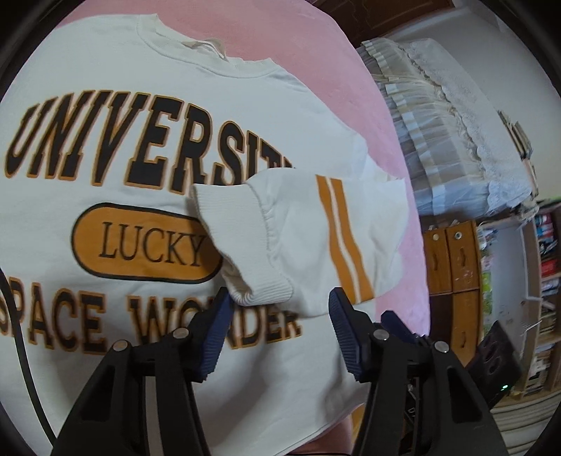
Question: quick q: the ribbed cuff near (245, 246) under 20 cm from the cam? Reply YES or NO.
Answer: YES

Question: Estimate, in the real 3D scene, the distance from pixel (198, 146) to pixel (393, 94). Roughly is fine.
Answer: 135 cm

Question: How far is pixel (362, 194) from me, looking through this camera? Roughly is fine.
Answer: 27 cm

